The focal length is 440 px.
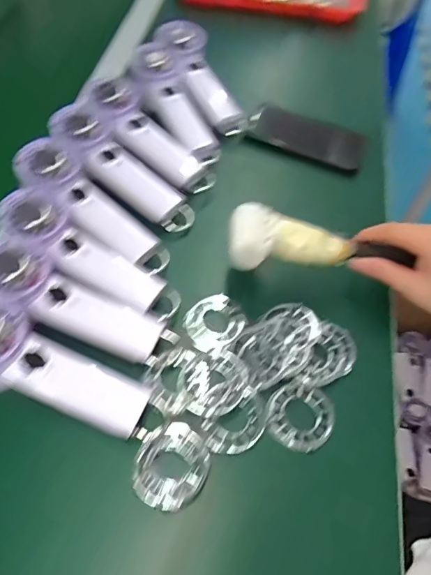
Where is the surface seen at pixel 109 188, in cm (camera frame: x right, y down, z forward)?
(-12.2, -11.4, 51.2)

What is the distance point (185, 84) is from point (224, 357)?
0.397 m

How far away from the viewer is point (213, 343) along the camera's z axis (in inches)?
16.77

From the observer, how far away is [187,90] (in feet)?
1.973

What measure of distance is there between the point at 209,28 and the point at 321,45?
0.723 feet

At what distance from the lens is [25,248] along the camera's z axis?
412 millimetres

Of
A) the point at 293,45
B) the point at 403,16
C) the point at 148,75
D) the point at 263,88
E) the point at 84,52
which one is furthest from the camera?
the point at 403,16

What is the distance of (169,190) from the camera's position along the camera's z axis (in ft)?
1.695

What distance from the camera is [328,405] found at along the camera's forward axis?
397mm

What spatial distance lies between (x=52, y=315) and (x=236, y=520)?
508mm

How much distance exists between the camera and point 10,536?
25.30 inches

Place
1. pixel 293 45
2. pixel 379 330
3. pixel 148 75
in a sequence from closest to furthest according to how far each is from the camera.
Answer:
pixel 148 75, pixel 379 330, pixel 293 45

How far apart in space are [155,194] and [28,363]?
23.8 cm

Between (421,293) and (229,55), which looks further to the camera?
(229,55)

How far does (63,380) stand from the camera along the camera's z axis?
1.229 ft

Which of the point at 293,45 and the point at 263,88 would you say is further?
the point at 263,88

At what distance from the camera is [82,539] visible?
67.1 cm

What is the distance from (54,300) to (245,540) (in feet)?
1.744

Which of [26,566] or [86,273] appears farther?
[26,566]

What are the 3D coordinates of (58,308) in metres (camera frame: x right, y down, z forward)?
(-0.141, 0.019, 0.401)

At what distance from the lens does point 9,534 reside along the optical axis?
0.643 meters

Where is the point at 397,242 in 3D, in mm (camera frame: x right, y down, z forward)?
(173, -43, 423)

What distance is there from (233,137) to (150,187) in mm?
151
